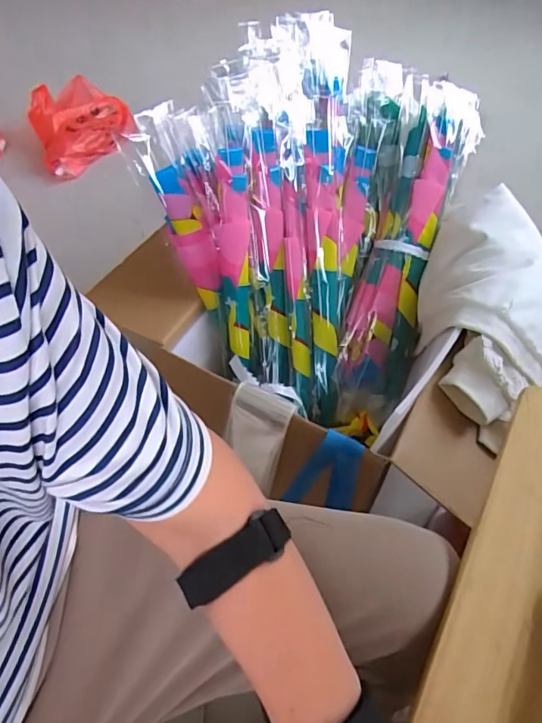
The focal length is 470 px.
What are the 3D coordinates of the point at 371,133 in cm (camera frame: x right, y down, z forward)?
(18.8, -43.0, 85.6)

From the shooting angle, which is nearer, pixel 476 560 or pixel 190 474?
pixel 190 474

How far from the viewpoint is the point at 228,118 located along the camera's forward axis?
2.503ft

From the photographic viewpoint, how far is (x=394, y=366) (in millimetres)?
905

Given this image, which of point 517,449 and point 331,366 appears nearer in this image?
point 517,449

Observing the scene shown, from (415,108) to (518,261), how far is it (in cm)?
34.5

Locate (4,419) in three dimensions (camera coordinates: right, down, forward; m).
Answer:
(-0.098, 0.021, 0.174)

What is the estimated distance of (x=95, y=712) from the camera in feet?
1.128

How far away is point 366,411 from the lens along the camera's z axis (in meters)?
0.920

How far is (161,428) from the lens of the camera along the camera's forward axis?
236mm

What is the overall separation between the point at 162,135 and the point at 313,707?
0.729m

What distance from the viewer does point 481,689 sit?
36.5 centimetres

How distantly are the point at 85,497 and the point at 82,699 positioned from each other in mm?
214

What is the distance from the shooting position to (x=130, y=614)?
1.233 feet

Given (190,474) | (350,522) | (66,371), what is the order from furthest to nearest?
1. (350,522)
2. (190,474)
3. (66,371)

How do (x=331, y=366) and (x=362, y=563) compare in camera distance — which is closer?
(x=362, y=563)

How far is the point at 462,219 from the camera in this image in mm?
828

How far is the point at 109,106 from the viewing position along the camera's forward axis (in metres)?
1.669

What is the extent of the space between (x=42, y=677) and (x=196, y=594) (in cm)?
14.8

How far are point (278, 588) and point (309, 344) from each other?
0.620 metres

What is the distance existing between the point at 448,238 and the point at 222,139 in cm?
43.5

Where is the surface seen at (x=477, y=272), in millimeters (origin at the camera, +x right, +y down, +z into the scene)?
(336, -148, 763)

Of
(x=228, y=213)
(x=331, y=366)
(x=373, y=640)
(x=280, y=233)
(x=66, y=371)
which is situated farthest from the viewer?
(x=331, y=366)
